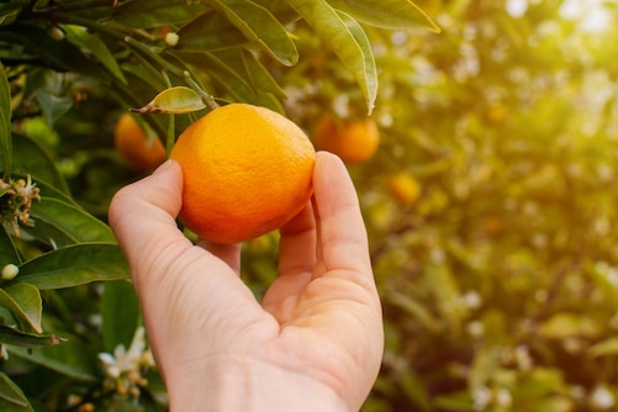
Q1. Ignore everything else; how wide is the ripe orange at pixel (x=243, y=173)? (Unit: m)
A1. 0.065m

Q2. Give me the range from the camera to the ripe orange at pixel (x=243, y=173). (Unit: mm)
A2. 499mm

